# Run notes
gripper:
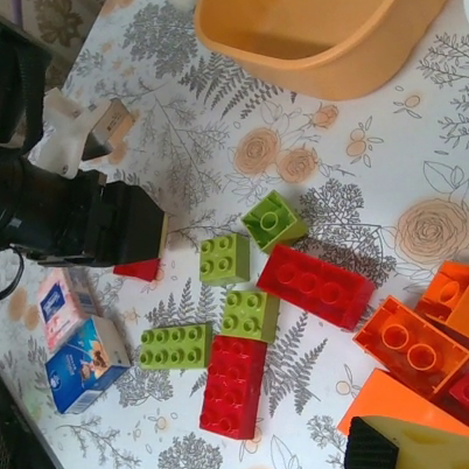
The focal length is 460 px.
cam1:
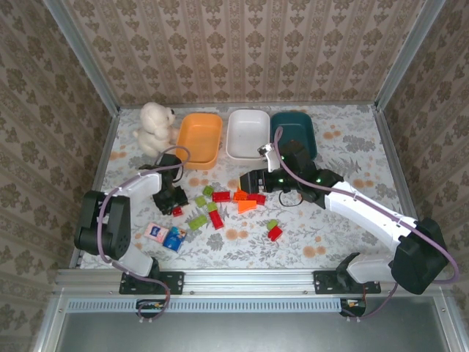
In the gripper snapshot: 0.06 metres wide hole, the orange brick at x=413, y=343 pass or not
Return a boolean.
true
